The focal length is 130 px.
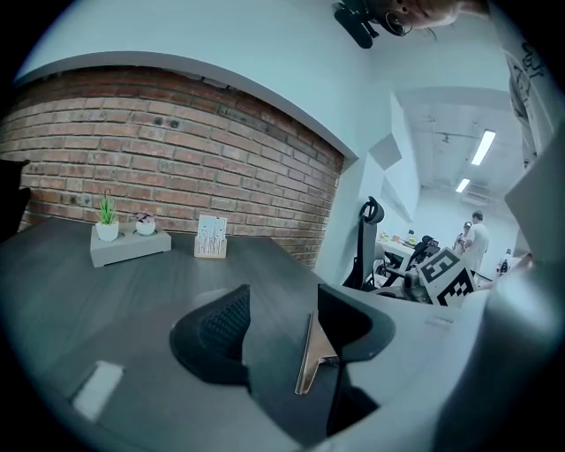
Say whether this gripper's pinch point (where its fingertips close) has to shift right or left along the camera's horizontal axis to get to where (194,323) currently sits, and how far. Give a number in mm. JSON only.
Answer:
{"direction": "left", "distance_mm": 46}

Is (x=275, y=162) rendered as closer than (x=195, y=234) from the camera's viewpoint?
No

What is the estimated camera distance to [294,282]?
0.394 metres

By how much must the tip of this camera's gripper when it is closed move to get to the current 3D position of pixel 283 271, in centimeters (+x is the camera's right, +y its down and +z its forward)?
(-1.0, 10.8, 33.0)

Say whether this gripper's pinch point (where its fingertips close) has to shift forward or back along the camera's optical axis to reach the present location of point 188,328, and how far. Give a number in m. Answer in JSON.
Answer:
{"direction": "back", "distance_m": 0.071}

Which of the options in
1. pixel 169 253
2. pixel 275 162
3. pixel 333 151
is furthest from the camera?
pixel 333 151

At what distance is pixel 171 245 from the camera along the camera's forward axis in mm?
378

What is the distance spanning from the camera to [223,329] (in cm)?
5.6

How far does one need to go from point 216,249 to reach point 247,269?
12.5 centimetres

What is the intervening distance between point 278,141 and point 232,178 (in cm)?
30.5

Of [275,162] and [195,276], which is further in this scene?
[275,162]

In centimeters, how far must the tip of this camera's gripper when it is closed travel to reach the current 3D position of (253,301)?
22.2

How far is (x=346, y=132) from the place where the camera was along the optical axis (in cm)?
69.1

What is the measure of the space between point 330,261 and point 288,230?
0.444 metres

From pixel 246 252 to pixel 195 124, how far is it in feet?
1.845

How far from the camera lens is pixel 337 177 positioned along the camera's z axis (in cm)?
95.0

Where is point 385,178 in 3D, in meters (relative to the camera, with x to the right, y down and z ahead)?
(1.072, -0.485, 1.185)

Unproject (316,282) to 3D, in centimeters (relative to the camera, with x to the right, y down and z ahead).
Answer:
(10.7, 19.5, 42.1)

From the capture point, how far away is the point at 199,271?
31.5cm

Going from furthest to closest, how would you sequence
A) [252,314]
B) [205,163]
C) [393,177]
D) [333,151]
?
[393,177] → [333,151] → [205,163] → [252,314]

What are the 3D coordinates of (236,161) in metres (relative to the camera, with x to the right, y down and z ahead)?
(-0.216, -0.279, 0.546)

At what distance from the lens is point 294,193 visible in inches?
30.35

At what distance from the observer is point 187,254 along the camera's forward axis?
0.366m

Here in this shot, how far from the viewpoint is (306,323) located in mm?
247

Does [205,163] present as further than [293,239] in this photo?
No

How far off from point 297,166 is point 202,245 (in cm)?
62.8

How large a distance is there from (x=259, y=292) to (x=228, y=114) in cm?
68.7
